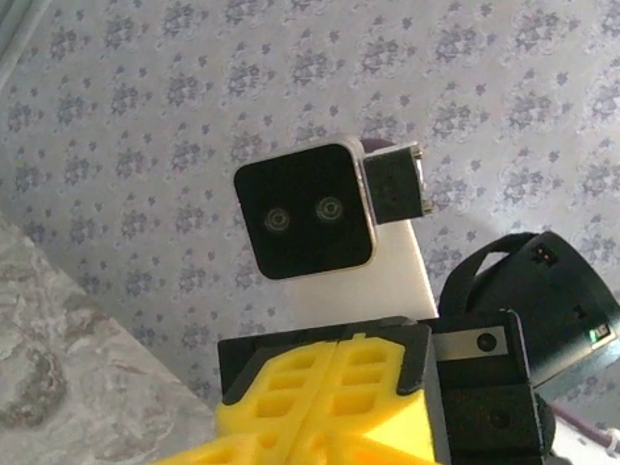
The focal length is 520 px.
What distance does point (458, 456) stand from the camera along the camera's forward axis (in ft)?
0.514

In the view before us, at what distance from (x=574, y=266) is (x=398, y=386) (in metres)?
0.143

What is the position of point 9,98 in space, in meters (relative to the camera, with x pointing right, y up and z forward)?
(-0.442, 0.198, 0.747)

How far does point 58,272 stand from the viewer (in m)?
0.695

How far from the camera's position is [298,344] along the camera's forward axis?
0.518 ft

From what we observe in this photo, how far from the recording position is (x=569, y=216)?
63.3 cm

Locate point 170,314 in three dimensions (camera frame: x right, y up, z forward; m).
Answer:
(-0.208, -0.122, 0.755)

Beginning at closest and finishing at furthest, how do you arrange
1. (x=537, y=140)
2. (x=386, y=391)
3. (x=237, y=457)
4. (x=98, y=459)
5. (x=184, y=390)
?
(x=237, y=457) → (x=386, y=391) → (x=98, y=459) → (x=537, y=140) → (x=184, y=390)

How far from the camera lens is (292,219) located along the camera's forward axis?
0.558 feet

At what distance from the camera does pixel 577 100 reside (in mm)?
612

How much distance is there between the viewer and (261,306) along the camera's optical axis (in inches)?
28.56

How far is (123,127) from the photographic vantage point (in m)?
0.721

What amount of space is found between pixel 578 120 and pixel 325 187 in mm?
554

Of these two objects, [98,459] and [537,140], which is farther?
[537,140]

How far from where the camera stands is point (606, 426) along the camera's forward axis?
0.663m

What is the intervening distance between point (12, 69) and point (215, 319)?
46.7cm

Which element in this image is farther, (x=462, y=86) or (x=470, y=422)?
(x=462, y=86)

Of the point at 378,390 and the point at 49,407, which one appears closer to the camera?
the point at 378,390

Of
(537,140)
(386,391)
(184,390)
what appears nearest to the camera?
(386,391)

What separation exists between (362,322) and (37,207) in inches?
29.26

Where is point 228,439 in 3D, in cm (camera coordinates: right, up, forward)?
(-1.3, -3.4, 8.2)

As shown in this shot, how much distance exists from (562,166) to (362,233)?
54.2cm

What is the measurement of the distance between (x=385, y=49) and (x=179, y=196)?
1.089ft
